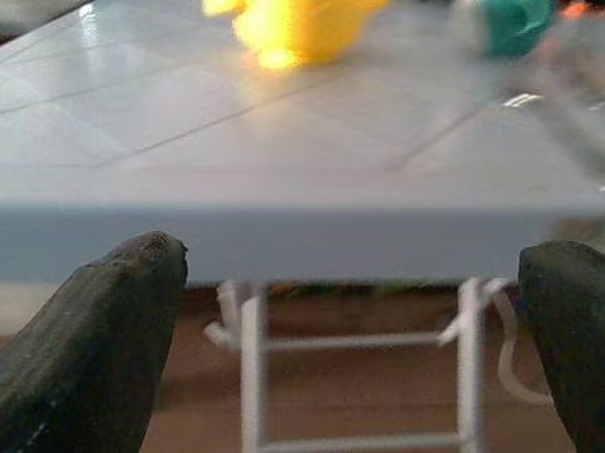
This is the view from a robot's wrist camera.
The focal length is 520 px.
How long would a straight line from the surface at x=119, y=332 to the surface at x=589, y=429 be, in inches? 2.7 in or so.
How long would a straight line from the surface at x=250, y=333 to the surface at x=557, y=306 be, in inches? 27.4 in or so.
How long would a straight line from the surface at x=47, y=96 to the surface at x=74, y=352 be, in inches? 12.6 in or so.
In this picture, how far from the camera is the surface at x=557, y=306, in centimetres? Estimated at 8.6 cm.
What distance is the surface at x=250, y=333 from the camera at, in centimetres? Somewhere near 75.7 cm.
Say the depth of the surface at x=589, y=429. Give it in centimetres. Roughly 7.6 cm.
